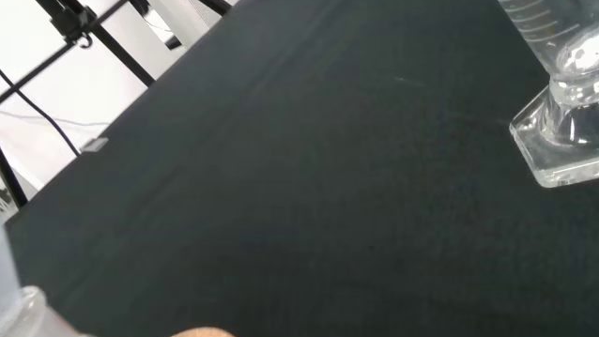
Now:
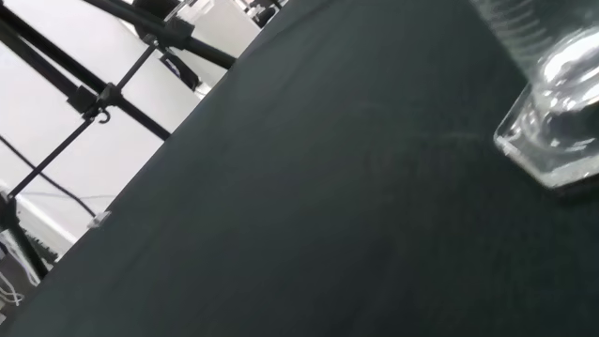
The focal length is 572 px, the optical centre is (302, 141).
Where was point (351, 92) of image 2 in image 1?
[379, 63]
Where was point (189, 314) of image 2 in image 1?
[238, 235]
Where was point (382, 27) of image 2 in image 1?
[405, 7]
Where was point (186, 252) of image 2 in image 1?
[219, 183]
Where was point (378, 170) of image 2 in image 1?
[419, 136]
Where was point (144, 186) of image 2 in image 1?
[144, 118]
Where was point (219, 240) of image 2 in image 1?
[256, 177]
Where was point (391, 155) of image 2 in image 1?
[430, 125]
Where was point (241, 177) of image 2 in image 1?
[268, 124]
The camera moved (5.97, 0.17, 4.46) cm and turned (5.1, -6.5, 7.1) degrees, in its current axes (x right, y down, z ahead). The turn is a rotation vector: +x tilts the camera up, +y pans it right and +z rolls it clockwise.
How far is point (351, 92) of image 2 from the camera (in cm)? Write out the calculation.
Same point in image 1: (379, 63)
Lens distortion: small
Corrected for the turn = (379, 63) rotated by (-5.1, 6.5, -7.1) degrees = (438, 100)
Shift in x = 438 - 351 = 87 px
Pixels from centre = 438 - 302 = 136 px
Depth = (focal length * move right - pixels from centre * move ahead) / shift = (572 * 5.97 - 136 * 4.46) / 87 = (3414.84 - 606.56) / 87 = 2808.28 / 87 = 32.3 cm
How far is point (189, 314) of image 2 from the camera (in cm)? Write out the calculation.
Same point in image 1: (238, 235)
Lens distortion: small
Corrected for the turn = (238, 235) rotated by (-5.1, 6.5, -7.1) degrees = (318, 291)
Shift in x = 318 - 189 = 129 px
Pixels from centre = 318 - 302 = 16 px
Depth = (focal length * move right - pixels from centre * move ahead) / shift = (572 * 5.97 - 16 * 4.46) / 129 = (3414.84 - 71.36) / 129 = 3343.48 / 129 = 25.9 cm
